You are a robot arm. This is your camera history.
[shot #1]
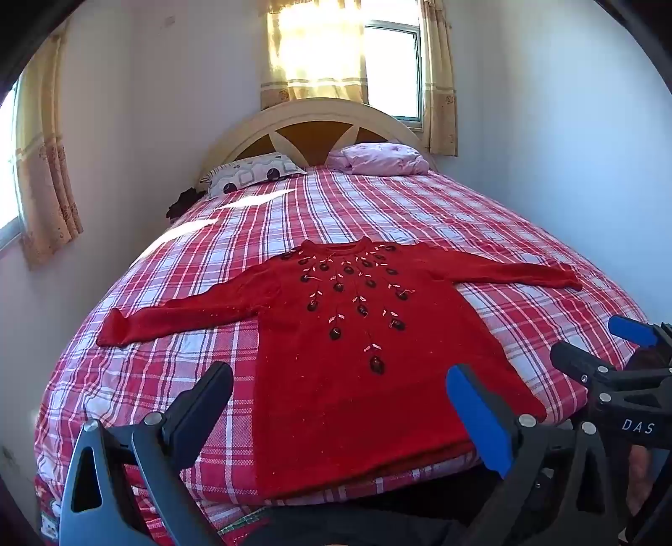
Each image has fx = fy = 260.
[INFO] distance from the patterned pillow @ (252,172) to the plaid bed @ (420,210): 99 centimetres.
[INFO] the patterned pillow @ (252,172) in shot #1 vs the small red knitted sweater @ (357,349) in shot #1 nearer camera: The small red knitted sweater.
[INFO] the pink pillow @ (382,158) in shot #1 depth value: 138 centimetres.
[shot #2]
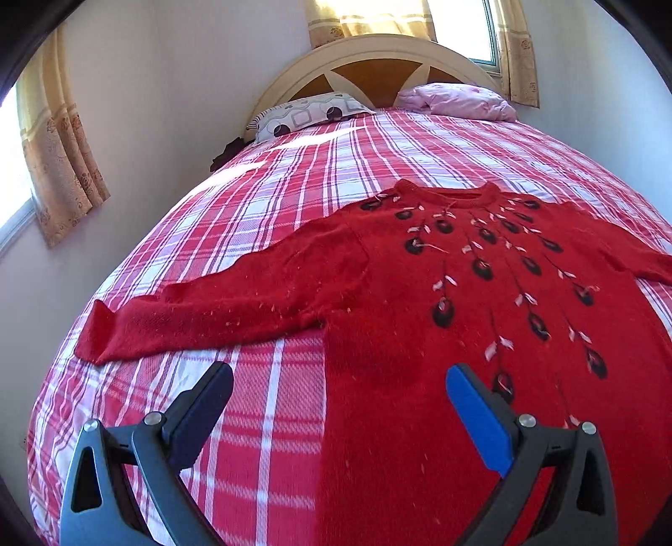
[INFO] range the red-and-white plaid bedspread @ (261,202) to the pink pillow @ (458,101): 111 centimetres.
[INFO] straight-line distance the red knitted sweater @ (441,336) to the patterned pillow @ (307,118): 121 centimetres.
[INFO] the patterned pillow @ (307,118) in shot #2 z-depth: 101 centimetres.
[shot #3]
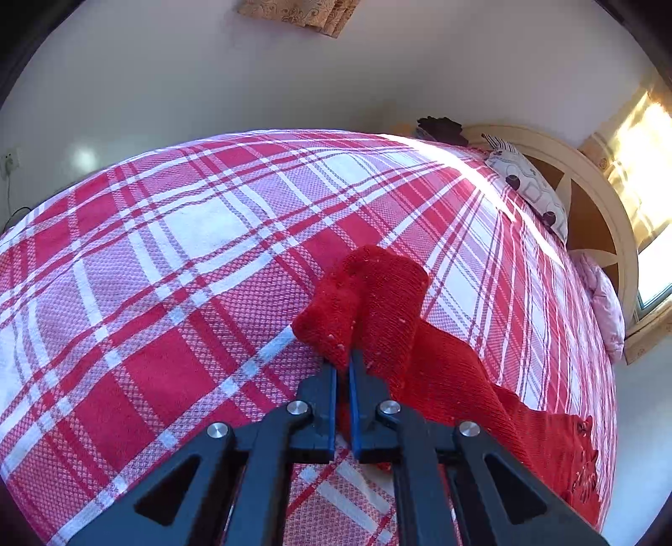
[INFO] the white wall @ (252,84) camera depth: 72 centimetres.
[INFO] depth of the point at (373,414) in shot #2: 15 centimetres.
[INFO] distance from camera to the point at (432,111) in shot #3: 132 centimetres.
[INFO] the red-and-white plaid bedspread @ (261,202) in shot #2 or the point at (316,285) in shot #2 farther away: The red-and-white plaid bedspread @ (261,202) in shot #2.
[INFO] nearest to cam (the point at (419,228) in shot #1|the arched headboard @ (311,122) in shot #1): The point at (419,228) in shot #1.
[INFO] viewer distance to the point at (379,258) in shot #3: 14 centimetres.
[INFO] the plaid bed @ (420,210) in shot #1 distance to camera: 86 centimetres.
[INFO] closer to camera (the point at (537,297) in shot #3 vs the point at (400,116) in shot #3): The point at (537,297) in shot #3.
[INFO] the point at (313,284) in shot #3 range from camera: 15 centimetres.
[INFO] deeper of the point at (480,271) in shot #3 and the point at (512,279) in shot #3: The point at (512,279) in shot #3.
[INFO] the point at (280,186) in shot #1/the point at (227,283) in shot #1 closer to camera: The point at (227,283) in shot #1.
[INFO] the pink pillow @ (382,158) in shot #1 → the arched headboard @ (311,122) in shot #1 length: 64 centimetres.
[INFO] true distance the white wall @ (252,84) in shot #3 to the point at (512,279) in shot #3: 105 centimetres.
